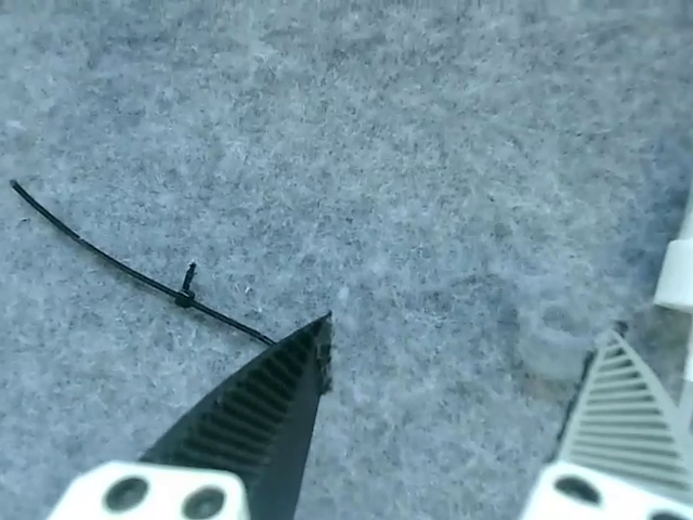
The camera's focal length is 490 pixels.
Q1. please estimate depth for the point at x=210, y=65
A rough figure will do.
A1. 16 cm

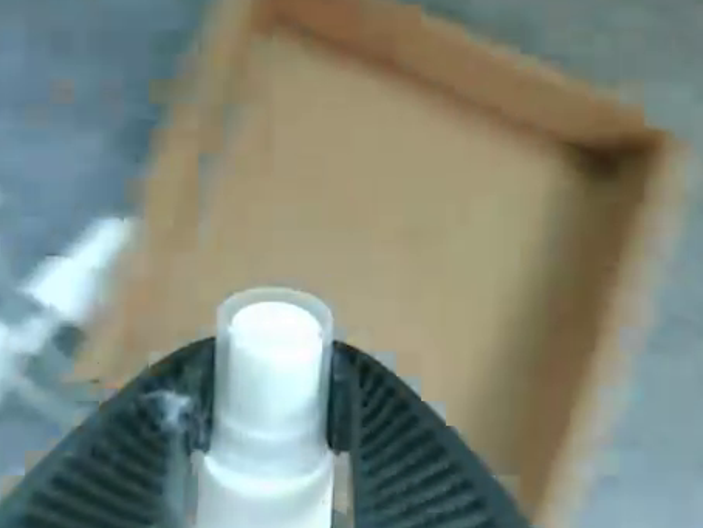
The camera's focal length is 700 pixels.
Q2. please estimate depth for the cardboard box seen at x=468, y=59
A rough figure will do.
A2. 23 cm

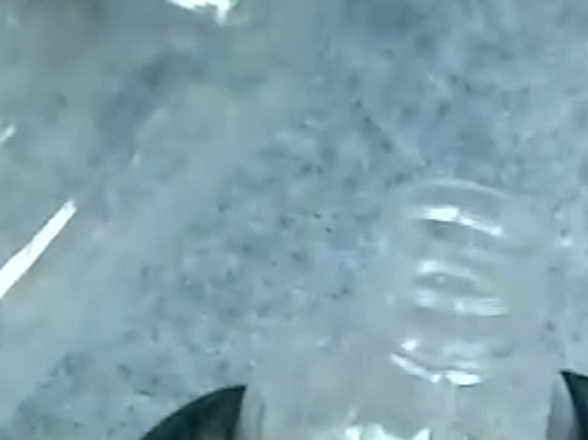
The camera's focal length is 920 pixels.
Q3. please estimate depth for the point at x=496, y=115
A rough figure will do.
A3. 14 cm

